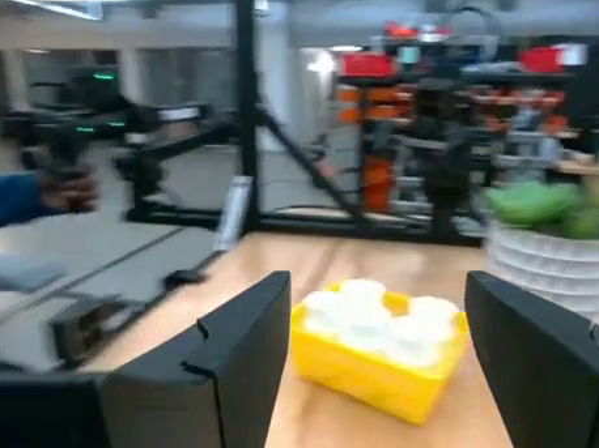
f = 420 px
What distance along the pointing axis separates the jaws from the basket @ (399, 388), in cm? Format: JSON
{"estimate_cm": 17.1}
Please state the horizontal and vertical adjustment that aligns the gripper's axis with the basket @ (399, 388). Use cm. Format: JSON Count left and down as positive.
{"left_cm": -4.0, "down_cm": 19.2}
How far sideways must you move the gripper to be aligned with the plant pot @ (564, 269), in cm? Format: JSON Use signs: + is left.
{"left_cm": -20.6}
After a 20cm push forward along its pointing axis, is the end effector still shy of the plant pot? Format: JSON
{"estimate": true}
